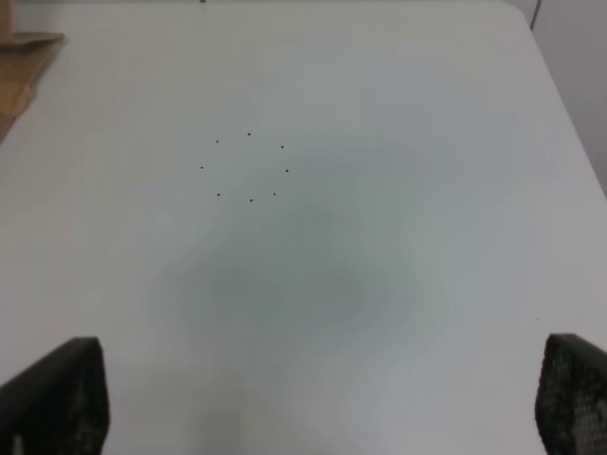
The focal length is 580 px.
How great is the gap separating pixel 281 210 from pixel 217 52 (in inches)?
9.40

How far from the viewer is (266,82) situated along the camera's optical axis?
0.60 m

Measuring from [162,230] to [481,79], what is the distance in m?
0.37

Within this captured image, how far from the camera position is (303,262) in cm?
45.5

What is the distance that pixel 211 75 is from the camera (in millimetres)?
605

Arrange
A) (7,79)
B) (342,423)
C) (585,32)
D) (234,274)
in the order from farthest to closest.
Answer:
(585,32) → (7,79) → (234,274) → (342,423)

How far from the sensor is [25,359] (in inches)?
15.49

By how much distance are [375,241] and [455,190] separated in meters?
0.10

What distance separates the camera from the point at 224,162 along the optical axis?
52.3 cm

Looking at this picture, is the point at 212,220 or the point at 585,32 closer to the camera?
the point at 212,220

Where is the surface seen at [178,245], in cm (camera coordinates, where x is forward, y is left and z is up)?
(46.0, 10.1, -1.4)

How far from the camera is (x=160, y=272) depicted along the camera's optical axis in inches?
17.45

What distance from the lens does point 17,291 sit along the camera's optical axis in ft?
1.40

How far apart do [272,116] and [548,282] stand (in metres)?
0.29

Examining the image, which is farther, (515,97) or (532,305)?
(515,97)

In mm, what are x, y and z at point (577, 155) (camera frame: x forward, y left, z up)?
(547, -255, 68)

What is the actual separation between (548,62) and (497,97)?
0.23 meters

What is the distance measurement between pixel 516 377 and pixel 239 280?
0.21 meters

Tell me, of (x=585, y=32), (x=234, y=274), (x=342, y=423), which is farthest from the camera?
(x=585, y=32)

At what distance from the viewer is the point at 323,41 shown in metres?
0.65

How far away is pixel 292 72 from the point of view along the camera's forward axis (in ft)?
2.01

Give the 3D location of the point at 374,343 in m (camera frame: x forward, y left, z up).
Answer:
(0.411, -0.049, -0.082)
